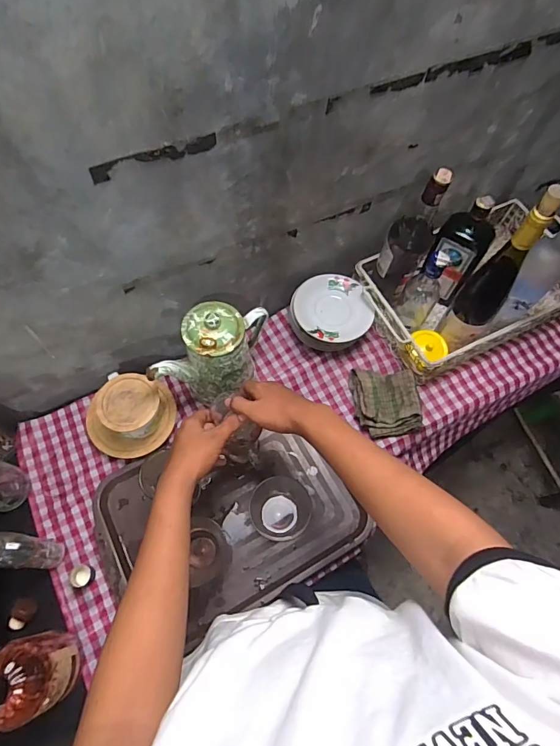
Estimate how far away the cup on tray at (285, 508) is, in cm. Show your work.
Opposite edges: (279, 475), (279, 542)
Real size ≈ 11.2 cm
Size in the image = 542 - 475 = 67 px
Focal length ≈ 420 px
Depth = focal length × real size / size in the image = 420 × 11.2 / 67 = 70.2 cm
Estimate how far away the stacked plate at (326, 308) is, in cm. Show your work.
Opposite edges: (288, 312), (374, 312)
Real size ≈ 16.7 cm
Size in the image = 374 - 288 = 86 px
Depth = focal length × real size / size in the image = 420 × 16.7 / 86 = 81.6 cm
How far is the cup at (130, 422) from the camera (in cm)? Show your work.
Opposite edges: (85, 416), (176, 416)
Real size ≈ 16.0 cm
Size in the image = 176 - 85 = 91 px
Depth = focal length × real size / size in the image = 420 × 16.0 / 91 = 73.8 cm
